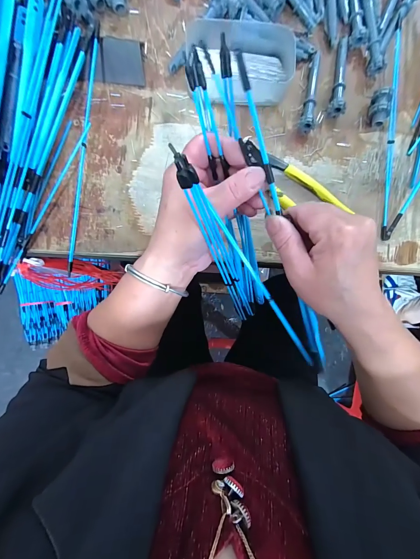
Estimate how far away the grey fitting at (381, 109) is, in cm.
32.0
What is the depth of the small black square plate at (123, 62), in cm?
29.4
